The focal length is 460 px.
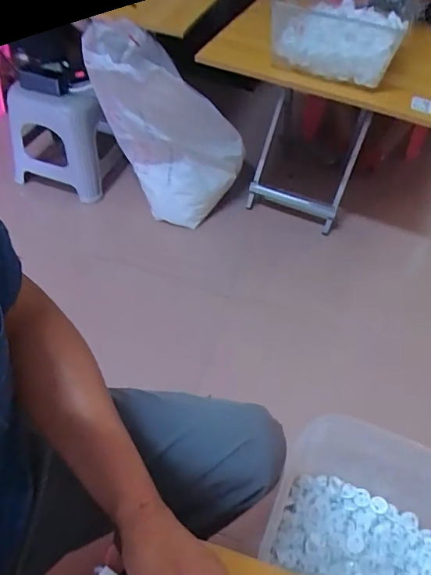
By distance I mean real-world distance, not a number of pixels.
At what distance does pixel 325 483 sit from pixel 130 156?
40.18 inches

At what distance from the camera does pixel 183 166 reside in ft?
4.256

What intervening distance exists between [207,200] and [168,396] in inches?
33.32

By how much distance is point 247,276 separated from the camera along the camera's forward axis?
163.5cm

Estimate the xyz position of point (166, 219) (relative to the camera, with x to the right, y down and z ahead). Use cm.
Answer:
(-15.4, -21.3, 143.4)

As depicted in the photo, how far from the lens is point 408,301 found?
5.152 feet

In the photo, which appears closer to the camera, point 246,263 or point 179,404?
point 179,404

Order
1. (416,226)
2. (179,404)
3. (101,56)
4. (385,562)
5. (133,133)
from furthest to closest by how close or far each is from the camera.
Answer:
(416,226) > (133,133) > (101,56) > (385,562) > (179,404)

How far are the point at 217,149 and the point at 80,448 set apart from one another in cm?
103.5

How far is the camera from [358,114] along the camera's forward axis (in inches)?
55.86

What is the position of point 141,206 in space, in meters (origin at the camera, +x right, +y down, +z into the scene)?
(-0.234, -0.257, 1.448)

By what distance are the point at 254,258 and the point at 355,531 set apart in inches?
37.76

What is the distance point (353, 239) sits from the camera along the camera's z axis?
1.573m

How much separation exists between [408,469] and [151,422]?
0.668m

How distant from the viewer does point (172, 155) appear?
4.214 ft

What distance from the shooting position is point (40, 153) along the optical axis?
59.15 inches

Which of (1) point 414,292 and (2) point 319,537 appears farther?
(1) point 414,292

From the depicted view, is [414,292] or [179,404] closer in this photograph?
[179,404]

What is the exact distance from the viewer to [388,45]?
1.034 m

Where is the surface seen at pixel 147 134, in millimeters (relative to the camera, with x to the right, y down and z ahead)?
(-179, -401, 1197)

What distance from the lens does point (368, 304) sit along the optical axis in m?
1.591

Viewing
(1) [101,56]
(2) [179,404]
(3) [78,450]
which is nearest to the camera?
(3) [78,450]

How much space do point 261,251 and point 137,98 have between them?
0.710 m
